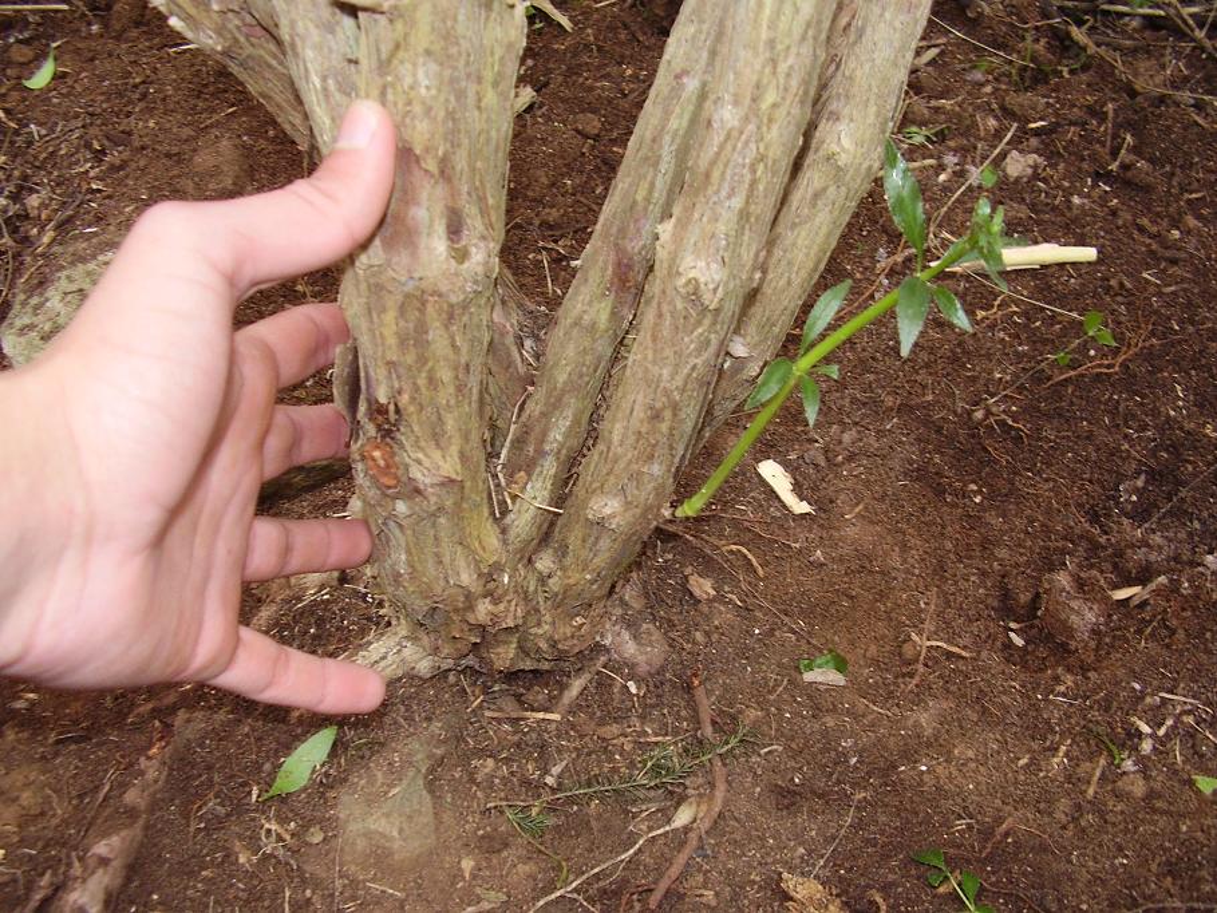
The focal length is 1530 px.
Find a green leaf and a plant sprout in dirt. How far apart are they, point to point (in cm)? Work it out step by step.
Green leaf: pixel (904, 198), depth ≈ 43.4 cm
Plant sprout in dirt: pixel (899, 300), depth ≈ 42.3 cm
Difference in the image plane ≈ 3.0 cm
Depth difference = 43.4 − 42.3 = 1.1 cm
Total distance = √(difference in the image plane² + depth difference²) = √(3.0² + 1.1²) = 3.2 cm
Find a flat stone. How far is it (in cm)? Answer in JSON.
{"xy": [391, 814], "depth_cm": 52.3}
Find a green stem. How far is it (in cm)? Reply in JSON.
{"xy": [802, 372], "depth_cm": 45.9}
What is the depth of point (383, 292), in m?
0.415
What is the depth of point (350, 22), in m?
0.386
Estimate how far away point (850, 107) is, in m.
0.431
